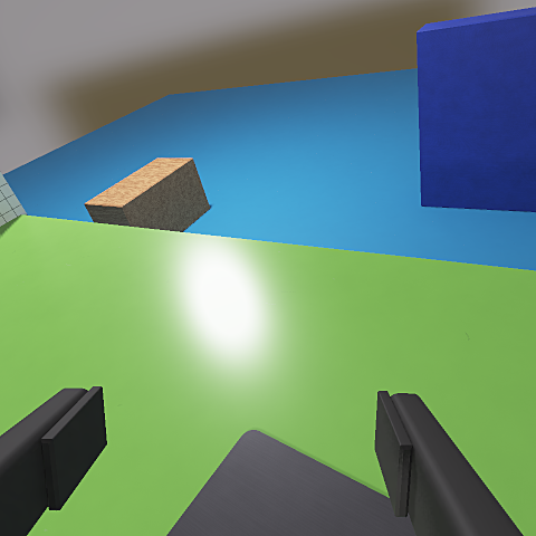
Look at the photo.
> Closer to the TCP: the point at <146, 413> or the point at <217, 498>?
the point at <217, 498>
